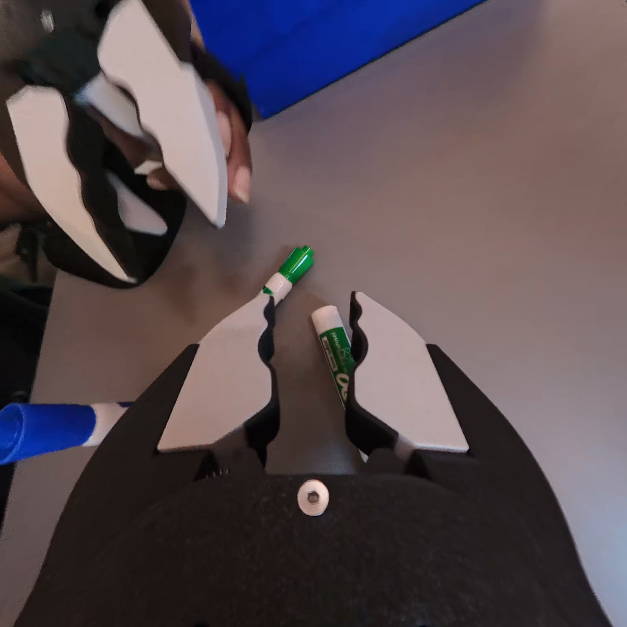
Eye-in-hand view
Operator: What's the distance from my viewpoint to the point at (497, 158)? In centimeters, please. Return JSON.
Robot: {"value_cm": 18.0}
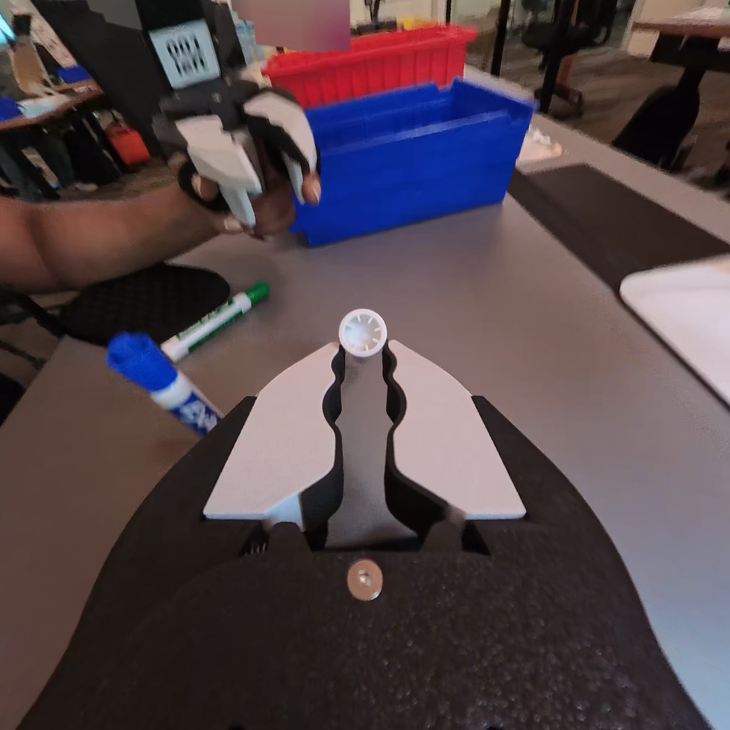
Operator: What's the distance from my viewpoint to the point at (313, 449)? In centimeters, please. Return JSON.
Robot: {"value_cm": 7.7}
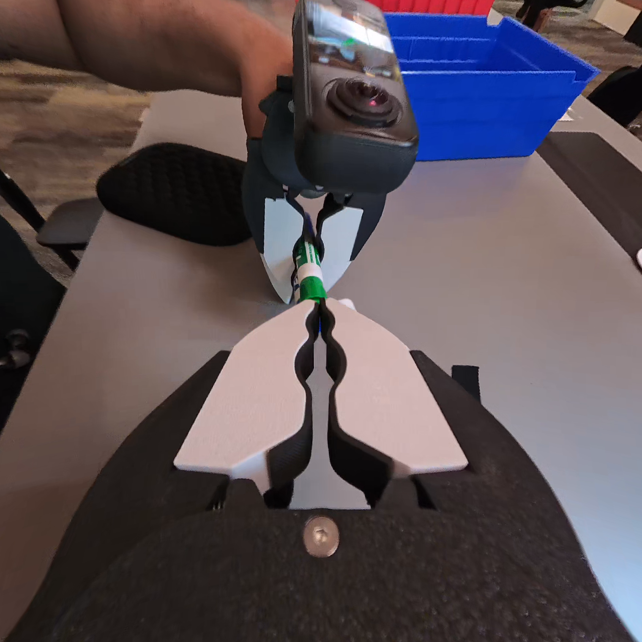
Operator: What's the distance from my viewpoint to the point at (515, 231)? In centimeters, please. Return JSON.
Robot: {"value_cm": 34.2}
